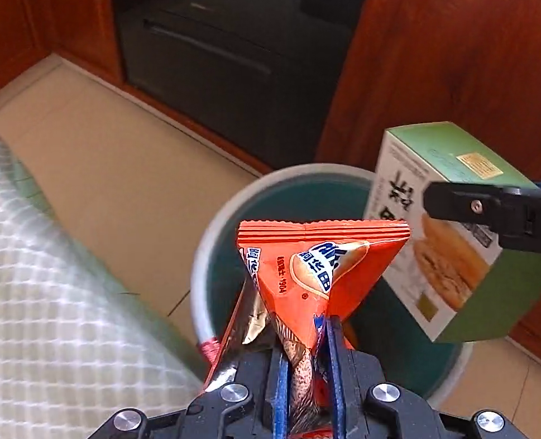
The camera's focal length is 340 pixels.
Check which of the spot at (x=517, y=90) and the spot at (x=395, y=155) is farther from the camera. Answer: That would be the spot at (x=517, y=90).
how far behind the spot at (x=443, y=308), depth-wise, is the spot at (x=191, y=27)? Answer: Roughly 404 mm farther from the camera.
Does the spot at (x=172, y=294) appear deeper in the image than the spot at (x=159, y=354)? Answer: yes
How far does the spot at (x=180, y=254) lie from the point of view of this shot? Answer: Roughly 729 mm from the viewpoint.
